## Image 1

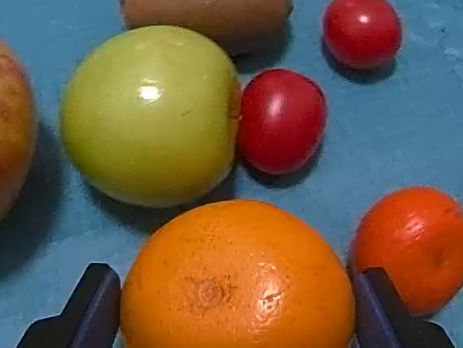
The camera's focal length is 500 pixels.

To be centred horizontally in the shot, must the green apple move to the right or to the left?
Right
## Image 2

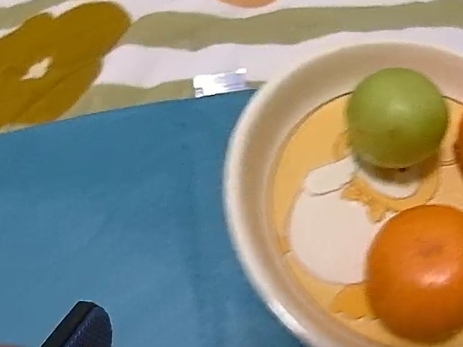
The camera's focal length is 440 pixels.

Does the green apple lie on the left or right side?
Right
